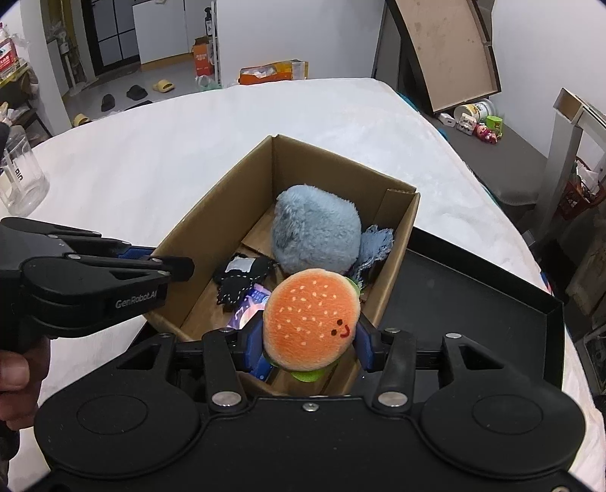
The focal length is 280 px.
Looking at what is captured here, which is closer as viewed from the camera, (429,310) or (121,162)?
(429,310)

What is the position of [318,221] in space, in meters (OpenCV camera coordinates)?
(0.006, -0.023, 0.222)

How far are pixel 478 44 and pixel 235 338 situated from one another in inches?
38.06

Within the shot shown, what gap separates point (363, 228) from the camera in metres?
0.29

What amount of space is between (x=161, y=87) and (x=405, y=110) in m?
1.79

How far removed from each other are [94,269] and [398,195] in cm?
23.5

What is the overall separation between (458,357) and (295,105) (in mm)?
560

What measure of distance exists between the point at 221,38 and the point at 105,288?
5.049 ft

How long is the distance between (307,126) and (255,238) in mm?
277

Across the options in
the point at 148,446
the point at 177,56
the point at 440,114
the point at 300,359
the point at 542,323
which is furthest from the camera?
the point at 177,56

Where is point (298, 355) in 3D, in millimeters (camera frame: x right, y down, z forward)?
(-5, 45, 114)

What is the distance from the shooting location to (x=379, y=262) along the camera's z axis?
0.797 feet

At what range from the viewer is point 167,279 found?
0.14 meters

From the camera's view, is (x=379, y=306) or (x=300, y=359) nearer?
(x=300, y=359)

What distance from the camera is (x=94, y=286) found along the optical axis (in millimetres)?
91

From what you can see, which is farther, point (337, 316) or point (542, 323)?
point (542, 323)

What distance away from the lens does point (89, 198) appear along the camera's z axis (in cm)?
34.7

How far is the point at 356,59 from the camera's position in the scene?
1.37 meters

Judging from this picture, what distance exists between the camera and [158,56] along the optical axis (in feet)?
6.10

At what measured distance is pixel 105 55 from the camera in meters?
1.87

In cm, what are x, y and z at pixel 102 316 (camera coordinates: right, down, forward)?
(-8.8, 2.8, 9.4)

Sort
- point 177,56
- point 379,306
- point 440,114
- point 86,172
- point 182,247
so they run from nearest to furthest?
point 379,306 → point 182,247 → point 86,172 → point 440,114 → point 177,56

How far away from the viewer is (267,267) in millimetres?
256
